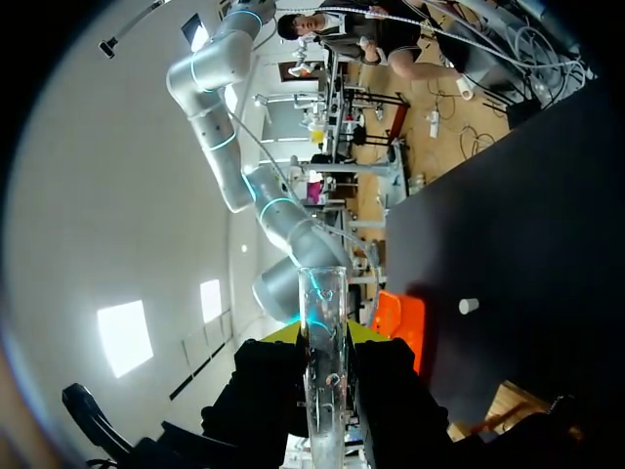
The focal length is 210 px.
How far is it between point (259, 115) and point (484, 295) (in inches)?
253.77

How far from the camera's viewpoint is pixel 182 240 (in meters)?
2.201

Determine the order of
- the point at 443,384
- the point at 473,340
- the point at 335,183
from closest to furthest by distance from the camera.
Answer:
1. the point at 473,340
2. the point at 443,384
3. the point at 335,183

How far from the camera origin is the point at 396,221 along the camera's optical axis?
575 mm

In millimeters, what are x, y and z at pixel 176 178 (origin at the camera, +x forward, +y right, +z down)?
(1986, -1797, -814)

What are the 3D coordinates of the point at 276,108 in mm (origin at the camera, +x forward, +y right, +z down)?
(5462, -1461, -4315)

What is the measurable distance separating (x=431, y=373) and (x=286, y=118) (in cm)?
675.7

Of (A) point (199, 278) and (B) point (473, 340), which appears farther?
(A) point (199, 278)

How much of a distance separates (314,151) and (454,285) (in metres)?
5.910

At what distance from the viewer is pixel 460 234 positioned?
0.288 m

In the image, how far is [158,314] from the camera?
160.1cm

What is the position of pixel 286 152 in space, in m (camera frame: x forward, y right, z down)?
(5.539, -1.047, -2.657)

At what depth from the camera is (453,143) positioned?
1.148 m

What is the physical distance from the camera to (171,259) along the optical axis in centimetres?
195.8

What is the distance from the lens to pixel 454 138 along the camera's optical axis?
1.120m

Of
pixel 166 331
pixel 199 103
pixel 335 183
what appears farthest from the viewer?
pixel 335 183

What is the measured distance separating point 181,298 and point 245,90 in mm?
4748

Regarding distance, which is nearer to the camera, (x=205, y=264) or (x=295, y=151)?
(x=205, y=264)

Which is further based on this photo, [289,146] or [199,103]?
[289,146]

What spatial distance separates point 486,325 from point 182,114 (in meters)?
3.129

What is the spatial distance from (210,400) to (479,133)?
4191mm

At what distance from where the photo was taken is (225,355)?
9.879 feet

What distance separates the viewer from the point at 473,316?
0.242 meters
